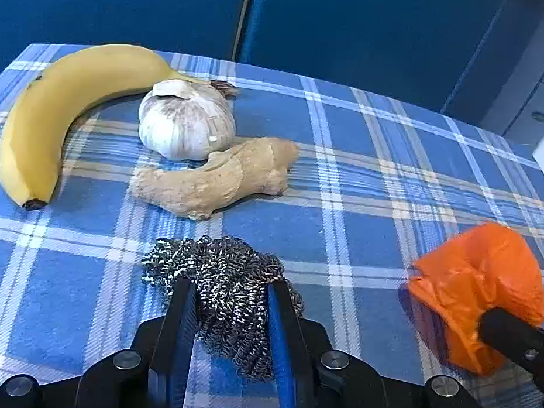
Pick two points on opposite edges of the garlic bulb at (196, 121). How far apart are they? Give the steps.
Physical size ≈ 5.2 cm
Edge pixels: (138, 121), (234, 121)
Apparent size = 234 - 138 = 96 px
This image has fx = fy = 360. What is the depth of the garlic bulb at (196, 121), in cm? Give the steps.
Depth = focal length * physical size / apparent size = 360 * 5.2 / 96 = 19.5 cm
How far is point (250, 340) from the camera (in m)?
0.11
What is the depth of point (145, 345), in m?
0.08
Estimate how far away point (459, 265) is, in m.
0.15
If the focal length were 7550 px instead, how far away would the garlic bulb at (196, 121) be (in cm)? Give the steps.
Depth = focal length * physical size / apparent size = 7550 * 5.2 / 96 = 409.0 cm
